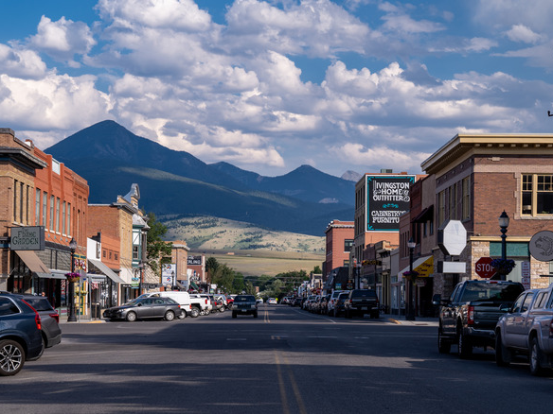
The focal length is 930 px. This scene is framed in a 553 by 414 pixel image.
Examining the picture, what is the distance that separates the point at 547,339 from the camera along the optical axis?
18042 mm

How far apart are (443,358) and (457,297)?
190 cm

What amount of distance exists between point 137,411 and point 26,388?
170 inches

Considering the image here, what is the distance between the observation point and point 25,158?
4832cm

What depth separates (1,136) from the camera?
46878 mm

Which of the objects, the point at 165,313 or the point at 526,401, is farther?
the point at 165,313

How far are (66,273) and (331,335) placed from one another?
22621mm

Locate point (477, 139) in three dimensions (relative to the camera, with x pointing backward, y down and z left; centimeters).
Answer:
(-5287, -385, -1144)

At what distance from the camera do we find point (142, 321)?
54703 millimetres

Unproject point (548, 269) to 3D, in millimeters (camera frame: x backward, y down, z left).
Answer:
(-50655, 3429, -14823)

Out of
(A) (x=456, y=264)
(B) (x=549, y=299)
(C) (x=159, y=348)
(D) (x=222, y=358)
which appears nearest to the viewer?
(B) (x=549, y=299)

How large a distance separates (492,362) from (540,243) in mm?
12551

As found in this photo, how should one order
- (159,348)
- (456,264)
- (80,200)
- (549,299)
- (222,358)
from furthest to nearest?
(80,200) > (456,264) > (159,348) > (222,358) > (549,299)

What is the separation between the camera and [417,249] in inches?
2845

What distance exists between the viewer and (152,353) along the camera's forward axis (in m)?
24.7

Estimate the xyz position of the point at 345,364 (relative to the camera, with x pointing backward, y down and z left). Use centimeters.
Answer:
(-2078, 352, -153)

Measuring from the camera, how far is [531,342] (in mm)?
19214

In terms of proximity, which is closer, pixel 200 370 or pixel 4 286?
pixel 200 370

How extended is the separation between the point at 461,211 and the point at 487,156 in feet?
15.1

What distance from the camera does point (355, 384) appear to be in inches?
642

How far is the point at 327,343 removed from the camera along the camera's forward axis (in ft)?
96.0

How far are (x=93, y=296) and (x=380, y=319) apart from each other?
23801mm

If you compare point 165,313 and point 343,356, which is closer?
point 343,356
